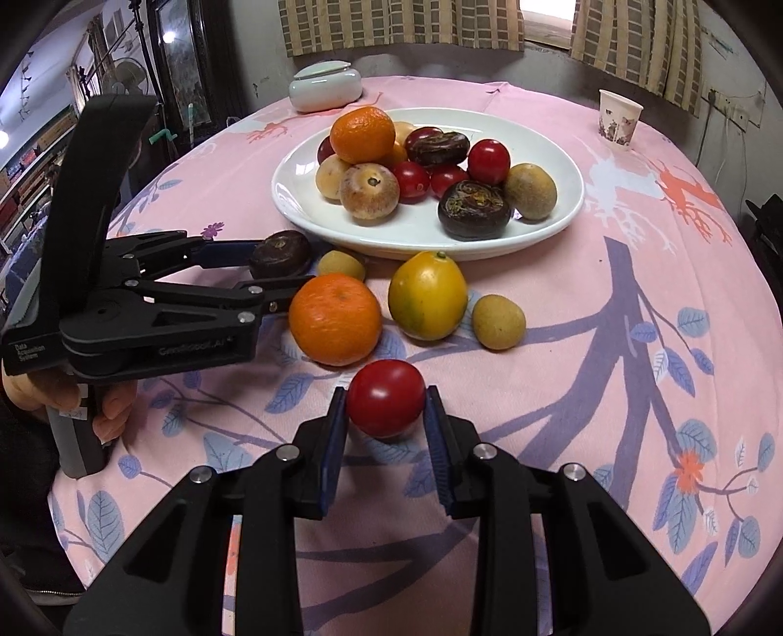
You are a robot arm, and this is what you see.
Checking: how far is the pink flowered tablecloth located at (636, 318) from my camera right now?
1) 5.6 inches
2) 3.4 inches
1

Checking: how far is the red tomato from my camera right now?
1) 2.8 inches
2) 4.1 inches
2

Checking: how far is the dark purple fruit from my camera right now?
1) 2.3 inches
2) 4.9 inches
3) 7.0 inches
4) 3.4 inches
3

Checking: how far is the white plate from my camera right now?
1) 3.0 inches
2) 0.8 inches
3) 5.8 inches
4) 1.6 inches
3

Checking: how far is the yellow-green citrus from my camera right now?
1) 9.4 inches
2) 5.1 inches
2

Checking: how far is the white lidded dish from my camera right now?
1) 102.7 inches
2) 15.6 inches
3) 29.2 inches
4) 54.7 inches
2

